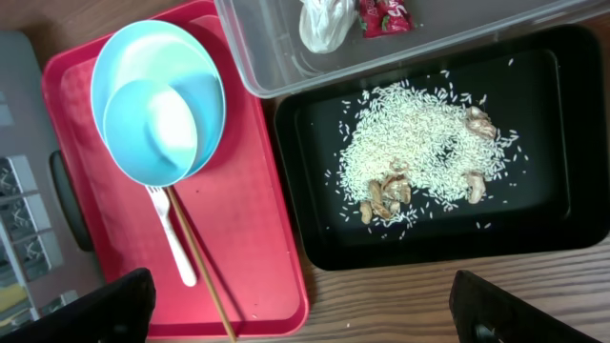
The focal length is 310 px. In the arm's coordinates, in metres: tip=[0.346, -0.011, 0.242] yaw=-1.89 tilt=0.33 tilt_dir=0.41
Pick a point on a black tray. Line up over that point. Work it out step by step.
Black tray: at (545, 90)
Going straight down, the gripper lands at: (354, 162)
Offset right in the image ~ 0.170 m
Offset up in the image ~ 0.073 m
Image right, in the arm's axes = (cos(yaw), sin(yaw)) = (cos(-1.89), sin(-1.89)) = (-0.314, -0.949)
Image up, in the arm's axes = (-sin(yaw), cos(yaw)) = (0.949, -0.314)
Move = offset right * image right + offset up * image up = 0.170 * (-0.314, -0.949) + 0.073 * (0.949, -0.314) = (0.016, -0.184) m
Goal = tip + move = (0.346, -0.011) + (0.016, -0.184) = (0.362, -0.195) m
Length of the move = sqrt(0.016**2 + (-0.184)**2) = 0.185 m
Lined up to begin with (within 0.02 m)? 0.185 >= 0.02, so no
